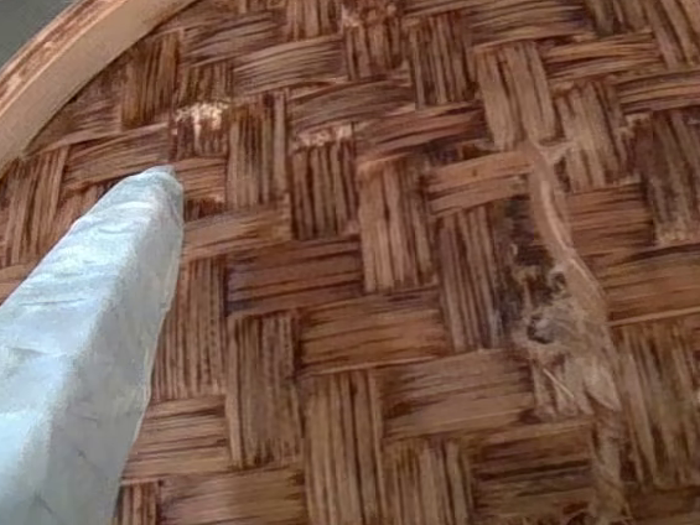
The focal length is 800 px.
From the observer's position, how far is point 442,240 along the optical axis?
13.9 centimetres

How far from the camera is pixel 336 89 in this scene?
15.9cm

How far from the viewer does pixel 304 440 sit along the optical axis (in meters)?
0.13

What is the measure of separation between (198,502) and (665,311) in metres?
0.08

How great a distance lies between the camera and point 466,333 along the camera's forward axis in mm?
132

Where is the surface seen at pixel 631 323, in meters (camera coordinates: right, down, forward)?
(0.046, 0.010, 0.127)

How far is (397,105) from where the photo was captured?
154 mm

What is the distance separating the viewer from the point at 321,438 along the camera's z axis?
0.13 meters

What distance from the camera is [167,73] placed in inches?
6.83

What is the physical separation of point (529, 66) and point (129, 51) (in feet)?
0.29

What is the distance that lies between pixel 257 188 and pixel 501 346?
55mm

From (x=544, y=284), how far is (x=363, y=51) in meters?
0.06

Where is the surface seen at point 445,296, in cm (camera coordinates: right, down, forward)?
(1.6, 0.6, 13.5)

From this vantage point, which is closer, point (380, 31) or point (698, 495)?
point (698, 495)

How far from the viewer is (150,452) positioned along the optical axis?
0.14m

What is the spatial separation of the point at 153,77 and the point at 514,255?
89 mm

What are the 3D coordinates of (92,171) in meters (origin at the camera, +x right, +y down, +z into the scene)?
(-0.052, -0.019, 0.168)

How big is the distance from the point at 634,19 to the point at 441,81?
4.1 centimetres

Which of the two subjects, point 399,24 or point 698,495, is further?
point 399,24

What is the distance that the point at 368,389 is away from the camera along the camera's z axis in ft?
0.43
